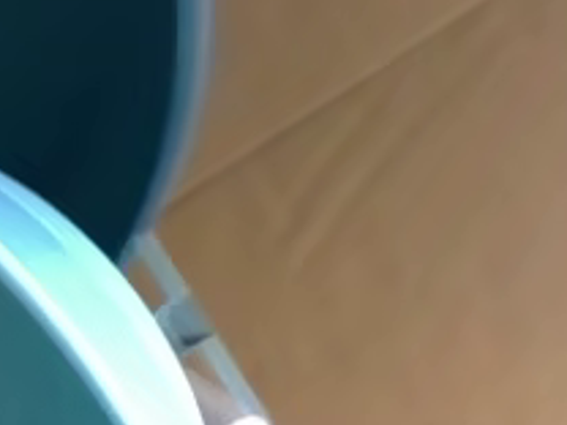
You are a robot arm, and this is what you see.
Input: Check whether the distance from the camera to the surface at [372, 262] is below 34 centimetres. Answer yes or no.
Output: No.
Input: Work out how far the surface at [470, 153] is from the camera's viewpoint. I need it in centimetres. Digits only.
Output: 71.7
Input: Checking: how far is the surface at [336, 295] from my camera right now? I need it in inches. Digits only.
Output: 29.2
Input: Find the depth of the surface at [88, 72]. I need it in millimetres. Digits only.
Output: 226
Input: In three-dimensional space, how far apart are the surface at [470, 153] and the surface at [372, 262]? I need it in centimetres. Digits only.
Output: 11.8
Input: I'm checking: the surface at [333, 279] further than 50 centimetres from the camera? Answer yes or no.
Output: Yes.
